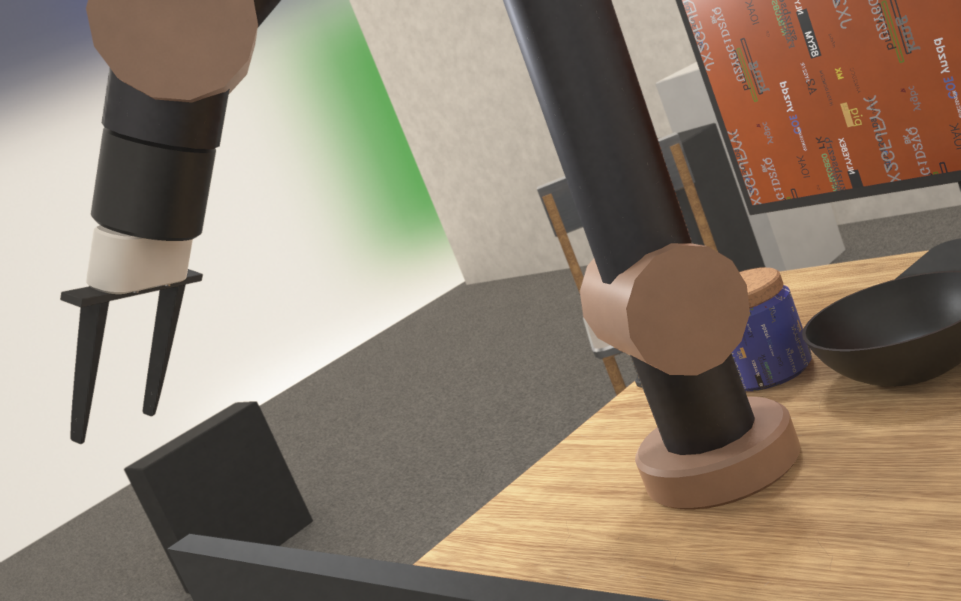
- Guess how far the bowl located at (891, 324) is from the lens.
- Estimated at 0.941 metres.
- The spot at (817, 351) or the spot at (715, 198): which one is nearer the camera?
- The spot at (817, 351), it seems.
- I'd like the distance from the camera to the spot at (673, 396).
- Approximately 0.800 metres.
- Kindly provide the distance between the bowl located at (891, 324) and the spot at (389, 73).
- It comes to 5.524 metres.
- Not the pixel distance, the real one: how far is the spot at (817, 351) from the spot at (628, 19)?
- ~4.256 metres
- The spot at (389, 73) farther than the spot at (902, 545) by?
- 5.559 metres, approximately.
